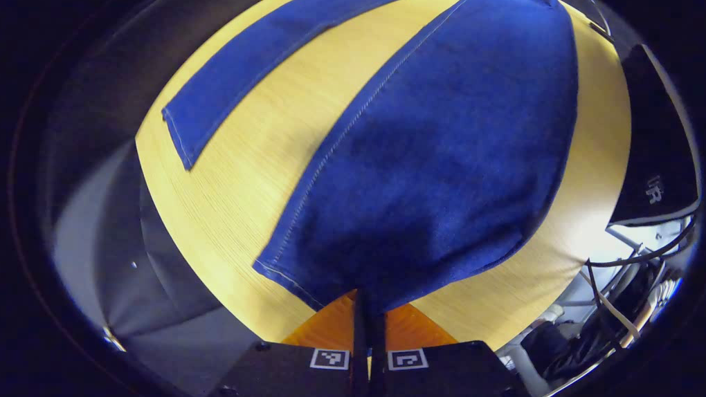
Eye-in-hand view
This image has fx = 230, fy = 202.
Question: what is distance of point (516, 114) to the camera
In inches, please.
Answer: 5.2 in

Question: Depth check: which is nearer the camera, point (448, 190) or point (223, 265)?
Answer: point (448, 190)

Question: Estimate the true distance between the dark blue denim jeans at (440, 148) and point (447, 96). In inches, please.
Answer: 2.0 in

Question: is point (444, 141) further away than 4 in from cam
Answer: yes

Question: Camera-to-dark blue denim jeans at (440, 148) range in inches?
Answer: 5.8 in

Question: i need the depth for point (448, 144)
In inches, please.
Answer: 5.8 in

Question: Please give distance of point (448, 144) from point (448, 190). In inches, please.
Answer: 1.5 in

